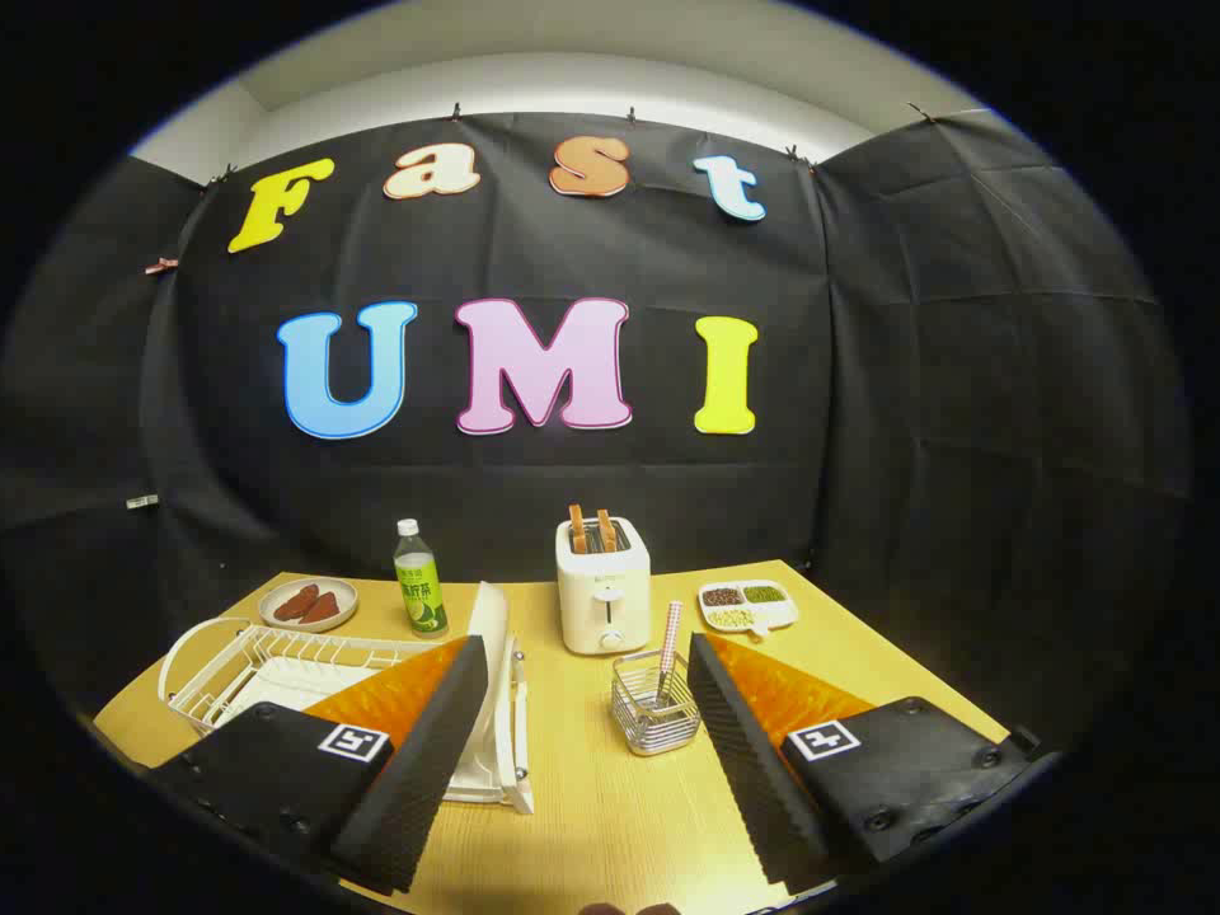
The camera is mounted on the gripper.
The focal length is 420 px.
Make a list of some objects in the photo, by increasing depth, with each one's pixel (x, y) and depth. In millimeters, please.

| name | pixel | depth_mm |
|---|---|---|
| wire mesh basket | [651, 725] | 316 |
| white toaster | [605, 596] | 484 |
| green bottle | [414, 564] | 532 |
| white divided plate | [784, 613] | 579 |
| colorful foam letter | [311, 407] | 705 |
| colorful foam letter | [587, 165] | 717 |
| colorful foam letter | [503, 343] | 767 |
| colorful foam letter | [727, 181] | 782 |
| colorful foam letter | [725, 411] | 892 |

